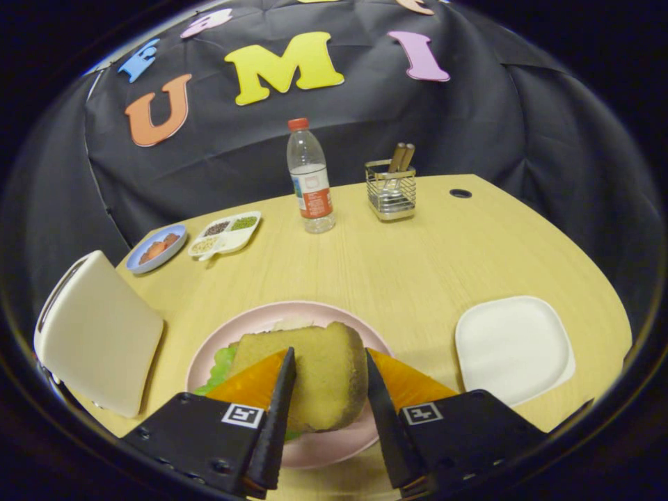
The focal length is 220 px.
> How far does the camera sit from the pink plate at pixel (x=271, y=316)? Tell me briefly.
That's 9.2 inches.
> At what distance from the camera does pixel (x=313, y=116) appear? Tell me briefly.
Looks like 23.4 inches.
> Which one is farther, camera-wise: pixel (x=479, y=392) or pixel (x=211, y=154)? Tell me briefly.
Farther: pixel (x=211, y=154)
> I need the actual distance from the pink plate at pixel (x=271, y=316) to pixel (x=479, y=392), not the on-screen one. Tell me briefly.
Just about 8.6 inches.
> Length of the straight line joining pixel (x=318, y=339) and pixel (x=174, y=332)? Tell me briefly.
Around 9.6 inches.
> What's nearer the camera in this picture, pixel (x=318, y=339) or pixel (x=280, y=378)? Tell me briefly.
Pretty sure it's pixel (x=280, y=378).
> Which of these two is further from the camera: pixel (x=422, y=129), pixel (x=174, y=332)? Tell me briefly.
Pixel (x=422, y=129) is the more distant one.
